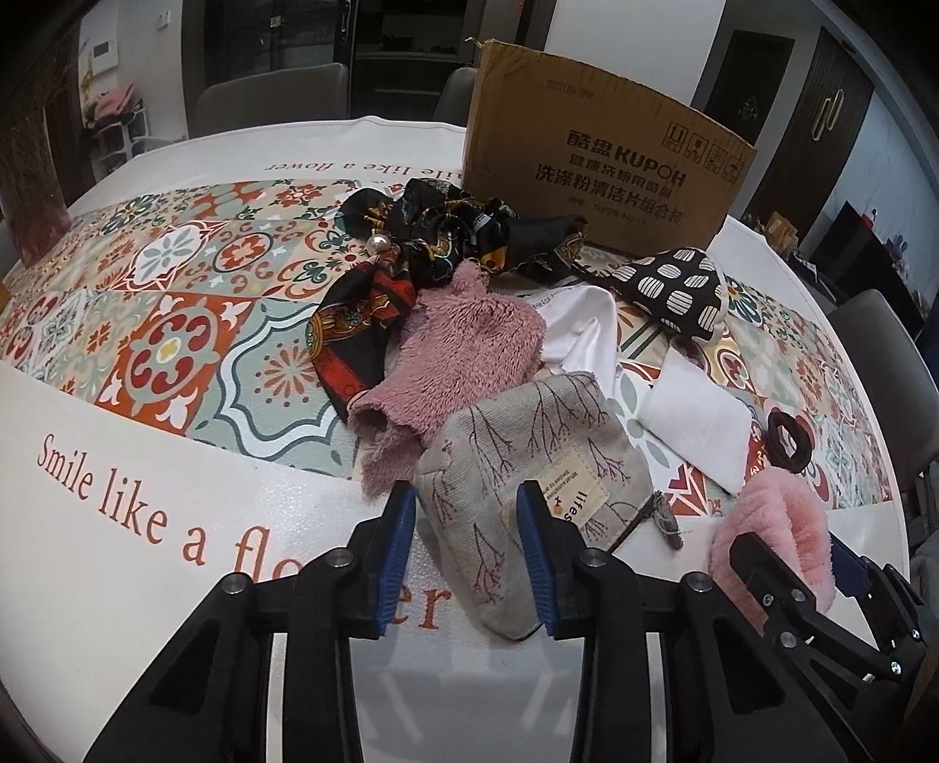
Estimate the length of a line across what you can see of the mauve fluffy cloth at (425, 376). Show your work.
Physical span ≈ 9.3 cm
Opposite edges: (356, 434), (519, 299)
Span in pixels = √((519 − 356)² + (434 − 299)²) = 212 px
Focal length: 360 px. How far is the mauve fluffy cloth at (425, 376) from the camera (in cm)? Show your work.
Distance = focal length × physical span ÷ span in pixels = 360 × 9.3 ÷ 212 = 15.8 cm
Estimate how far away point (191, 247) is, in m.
0.217
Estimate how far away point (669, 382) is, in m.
0.189
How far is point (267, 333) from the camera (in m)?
0.178
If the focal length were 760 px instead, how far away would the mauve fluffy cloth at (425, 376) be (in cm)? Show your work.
Distance = focal length × physical span ÷ span in pixels = 760 × 9.3 ÷ 212 = 33.3 cm
